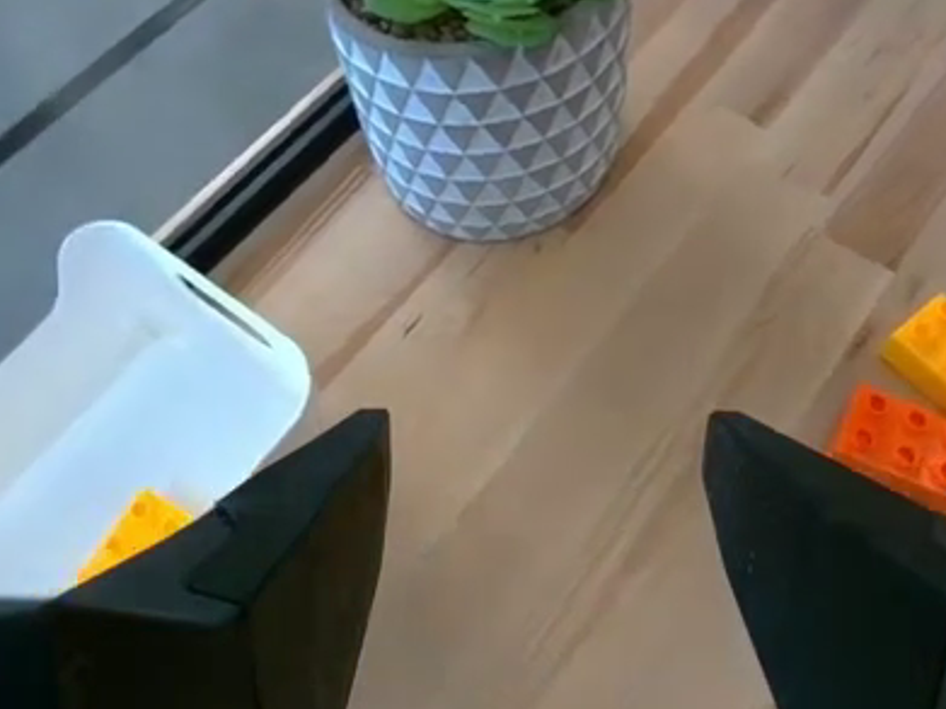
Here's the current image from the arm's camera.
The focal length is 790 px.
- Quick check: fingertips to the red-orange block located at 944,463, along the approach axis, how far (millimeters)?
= 162
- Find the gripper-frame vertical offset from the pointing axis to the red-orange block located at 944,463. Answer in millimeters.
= 98 down
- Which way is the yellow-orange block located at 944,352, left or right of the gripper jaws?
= right
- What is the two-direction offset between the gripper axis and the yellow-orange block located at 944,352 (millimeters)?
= 175 right; 68 down
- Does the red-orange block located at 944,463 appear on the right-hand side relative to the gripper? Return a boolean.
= True
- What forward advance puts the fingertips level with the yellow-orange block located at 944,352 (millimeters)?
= 198
